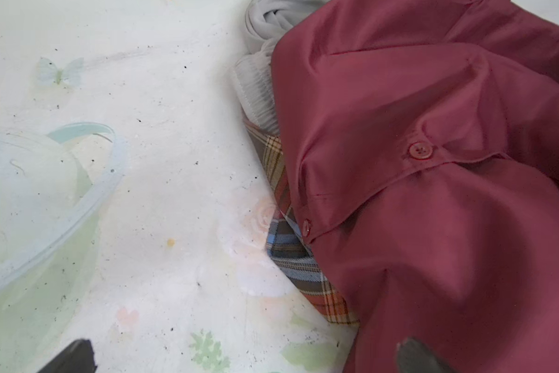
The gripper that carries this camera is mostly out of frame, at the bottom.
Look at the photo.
| Up or down in image to aim the gripper at the grey garment at pixel (x=284, y=3) | Up. |
| tool tip to the maroon garment at pixel (x=495, y=160) | 17.7 cm. |
| the grey garment at pixel (x=284, y=3) horizontal side vs hand | Right. |
| forward TCP travel left to the grey garment at pixel (x=284, y=3) | 30.4 cm. |
